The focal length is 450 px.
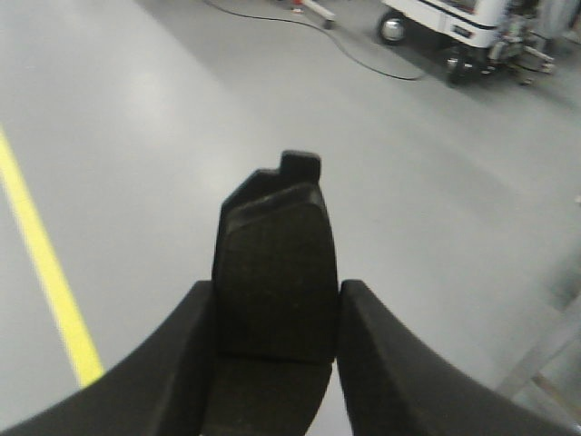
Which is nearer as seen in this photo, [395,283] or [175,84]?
[395,283]

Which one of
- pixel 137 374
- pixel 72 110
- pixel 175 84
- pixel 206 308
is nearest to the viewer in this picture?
pixel 137 374

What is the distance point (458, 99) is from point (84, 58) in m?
1.865

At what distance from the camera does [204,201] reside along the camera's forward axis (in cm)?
155.6

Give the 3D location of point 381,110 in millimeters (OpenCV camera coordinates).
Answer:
(481, -415, 2116)

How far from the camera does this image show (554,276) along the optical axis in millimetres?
1446

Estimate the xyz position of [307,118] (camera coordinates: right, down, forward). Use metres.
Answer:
(0.124, -0.359, 2.011)

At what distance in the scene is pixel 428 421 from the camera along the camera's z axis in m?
0.064

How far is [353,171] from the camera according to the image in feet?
5.785

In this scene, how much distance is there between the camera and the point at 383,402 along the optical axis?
7.9cm

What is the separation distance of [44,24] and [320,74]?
4.970ft

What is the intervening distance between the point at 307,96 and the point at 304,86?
0.092 m

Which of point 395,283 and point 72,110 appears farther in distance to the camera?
point 72,110

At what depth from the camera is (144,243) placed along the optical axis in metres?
1.394

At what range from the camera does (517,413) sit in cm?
6.7

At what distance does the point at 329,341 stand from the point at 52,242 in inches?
56.63

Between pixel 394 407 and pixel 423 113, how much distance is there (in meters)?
2.203

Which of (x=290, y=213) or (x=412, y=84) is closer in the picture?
(x=290, y=213)

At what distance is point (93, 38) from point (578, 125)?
2474mm

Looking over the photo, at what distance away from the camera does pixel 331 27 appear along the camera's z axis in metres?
2.766

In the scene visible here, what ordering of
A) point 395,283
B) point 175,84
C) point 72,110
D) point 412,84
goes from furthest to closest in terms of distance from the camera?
1. point 412,84
2. point 175,84
3. point 72,110
4. point 395,283

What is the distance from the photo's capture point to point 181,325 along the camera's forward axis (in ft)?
0.310

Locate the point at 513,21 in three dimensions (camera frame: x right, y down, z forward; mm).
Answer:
(1162, -881, 2244)
